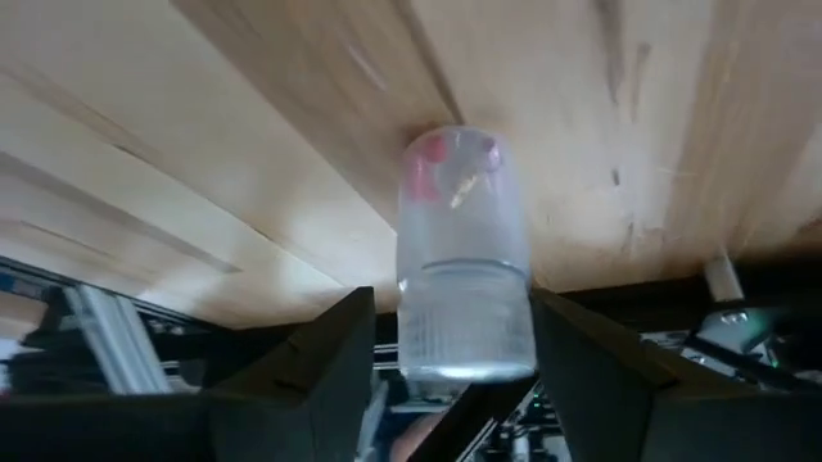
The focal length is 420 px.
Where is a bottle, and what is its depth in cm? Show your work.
Position in the image: (464, 252)
Opposite edges: (460, 127), (467, 379)
Apparent size = √((467 - 460)² + (379 - 127)²) = 252 px
Actual size ≈ 6.4 cm
Distance = focal length × actual size / apparent size = 420 × 6.4 / 252 = 10.7 cm
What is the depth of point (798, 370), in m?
0.187
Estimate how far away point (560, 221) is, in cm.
15.2
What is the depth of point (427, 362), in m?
0.099
